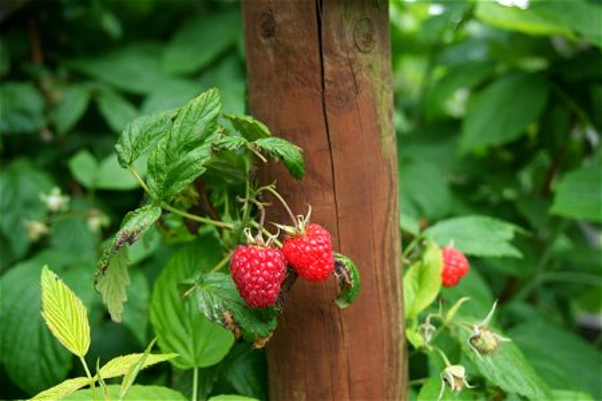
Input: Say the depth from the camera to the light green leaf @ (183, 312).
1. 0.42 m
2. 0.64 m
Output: 1
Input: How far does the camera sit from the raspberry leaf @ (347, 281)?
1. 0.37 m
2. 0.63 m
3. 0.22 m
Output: 1
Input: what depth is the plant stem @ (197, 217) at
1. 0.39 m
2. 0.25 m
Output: 1
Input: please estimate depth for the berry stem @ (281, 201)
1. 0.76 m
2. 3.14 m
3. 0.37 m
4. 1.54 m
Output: 3
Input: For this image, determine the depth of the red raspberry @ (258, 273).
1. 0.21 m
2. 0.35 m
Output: 2
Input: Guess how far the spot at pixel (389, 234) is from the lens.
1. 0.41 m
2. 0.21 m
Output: 1
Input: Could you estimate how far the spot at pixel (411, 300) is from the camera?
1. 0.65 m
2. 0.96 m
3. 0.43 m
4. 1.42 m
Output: 3
